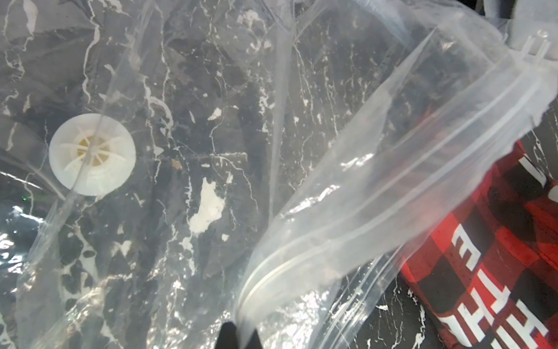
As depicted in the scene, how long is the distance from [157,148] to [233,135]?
64 millimetres

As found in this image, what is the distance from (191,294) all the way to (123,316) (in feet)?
0.152

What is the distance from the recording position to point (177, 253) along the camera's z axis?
0.689 ft

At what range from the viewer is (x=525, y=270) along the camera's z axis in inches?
11.52

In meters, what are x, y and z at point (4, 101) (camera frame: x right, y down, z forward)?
(-0.180, -0.045, 0.173)

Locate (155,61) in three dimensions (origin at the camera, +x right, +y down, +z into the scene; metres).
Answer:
(-0.100, -0.085, 0.227)

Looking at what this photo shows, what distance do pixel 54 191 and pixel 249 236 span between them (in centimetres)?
14.2

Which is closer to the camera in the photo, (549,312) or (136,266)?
(136,266)

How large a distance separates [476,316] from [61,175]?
0.363 metres

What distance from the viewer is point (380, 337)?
0.954ft

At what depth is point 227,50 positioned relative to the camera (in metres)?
0.259

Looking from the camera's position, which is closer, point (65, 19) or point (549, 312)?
point (65, 19)

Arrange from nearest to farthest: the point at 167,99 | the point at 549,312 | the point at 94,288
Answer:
the point at 94,288 → the point at 167,99 → the point at 549,312

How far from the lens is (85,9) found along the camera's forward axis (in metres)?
0.207

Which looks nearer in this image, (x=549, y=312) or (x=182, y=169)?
(x=182, y=169)

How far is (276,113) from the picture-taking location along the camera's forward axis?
0.895 feet

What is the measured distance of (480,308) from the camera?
29.8cm

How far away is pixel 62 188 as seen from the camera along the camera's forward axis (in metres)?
0.181

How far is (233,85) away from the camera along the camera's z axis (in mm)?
256

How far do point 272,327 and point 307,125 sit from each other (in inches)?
6.56

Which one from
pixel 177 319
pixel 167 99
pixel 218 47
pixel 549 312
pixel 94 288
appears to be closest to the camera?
pixel 94 288

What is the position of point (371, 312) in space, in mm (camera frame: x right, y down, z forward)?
(83, 120, 291)

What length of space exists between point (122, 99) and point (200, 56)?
75 mm
